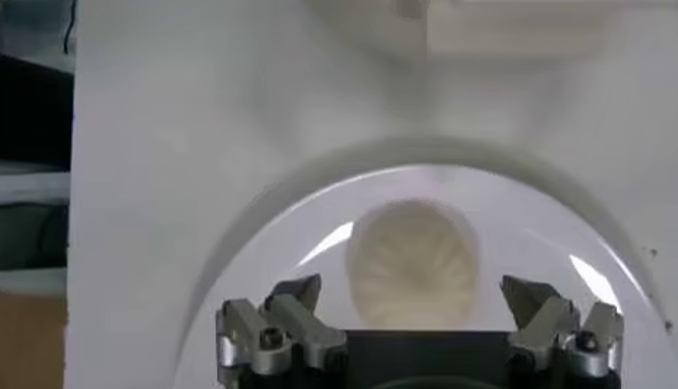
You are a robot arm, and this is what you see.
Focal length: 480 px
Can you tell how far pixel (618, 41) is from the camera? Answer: It's about 0.32 m away.
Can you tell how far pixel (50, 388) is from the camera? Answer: It's about 1.12 m away.
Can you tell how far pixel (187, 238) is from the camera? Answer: It's about 0.34 m away.
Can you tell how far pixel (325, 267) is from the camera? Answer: It's about 0.31 m away.
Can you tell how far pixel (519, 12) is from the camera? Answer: It's about 0.19 m away.
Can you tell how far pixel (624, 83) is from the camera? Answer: It's about 0.32 m away.
